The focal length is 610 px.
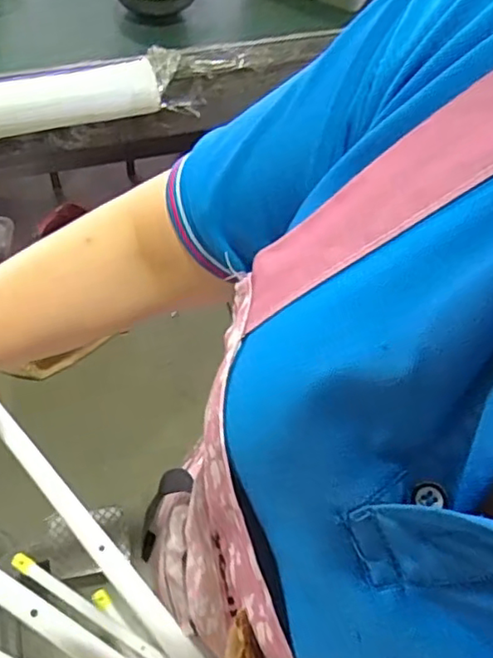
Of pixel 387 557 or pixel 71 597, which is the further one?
pixel 71 597

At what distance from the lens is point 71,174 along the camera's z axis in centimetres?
191.5

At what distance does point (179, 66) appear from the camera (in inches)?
35.16

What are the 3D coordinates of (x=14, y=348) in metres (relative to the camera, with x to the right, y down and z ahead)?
(-0.143, 0.012, 0.364)

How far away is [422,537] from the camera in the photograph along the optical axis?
0.20 m

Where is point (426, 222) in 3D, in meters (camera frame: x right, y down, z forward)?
(0.062, -0.037, 0.224)

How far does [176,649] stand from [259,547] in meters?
0.18

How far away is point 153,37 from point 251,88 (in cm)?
19.8

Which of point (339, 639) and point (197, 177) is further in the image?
point (197, 177)

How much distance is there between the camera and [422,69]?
239 millimetres

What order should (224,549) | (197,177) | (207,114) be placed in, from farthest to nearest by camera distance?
(207,114) → (197,177) → (224,549)

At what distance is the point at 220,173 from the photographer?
327mm

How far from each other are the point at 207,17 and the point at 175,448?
3.463 feet

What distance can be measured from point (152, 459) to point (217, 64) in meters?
1.05

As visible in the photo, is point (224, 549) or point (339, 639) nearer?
point (339, 639)

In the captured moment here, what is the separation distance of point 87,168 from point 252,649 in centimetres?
178.2

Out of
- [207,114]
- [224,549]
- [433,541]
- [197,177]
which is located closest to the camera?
[433,541]

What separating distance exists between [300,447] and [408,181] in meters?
0.10

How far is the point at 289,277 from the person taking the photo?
10.03 inches

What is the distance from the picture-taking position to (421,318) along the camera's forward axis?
21.1cm

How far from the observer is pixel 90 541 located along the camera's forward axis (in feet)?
1.34

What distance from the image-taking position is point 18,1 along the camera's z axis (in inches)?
39.36

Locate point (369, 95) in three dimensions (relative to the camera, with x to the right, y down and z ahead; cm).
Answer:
(4.9, -9.4, 25.9)
